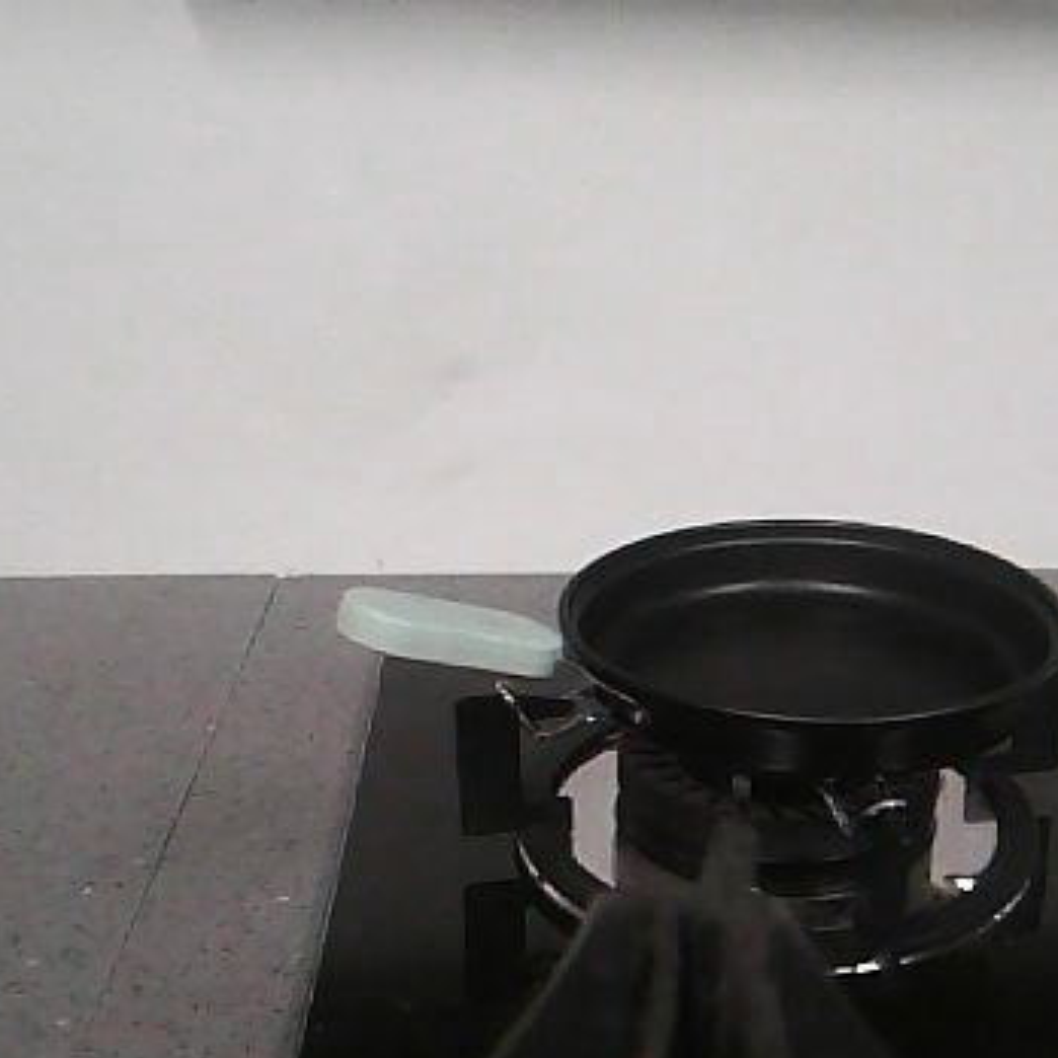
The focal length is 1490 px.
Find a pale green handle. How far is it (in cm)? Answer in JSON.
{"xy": [408, 624], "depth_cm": 39.3}
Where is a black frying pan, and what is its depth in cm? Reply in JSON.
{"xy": [828, 652], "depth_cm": 53.1}
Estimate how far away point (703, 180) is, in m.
0.689
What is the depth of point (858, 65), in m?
0.674
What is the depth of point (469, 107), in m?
0.665
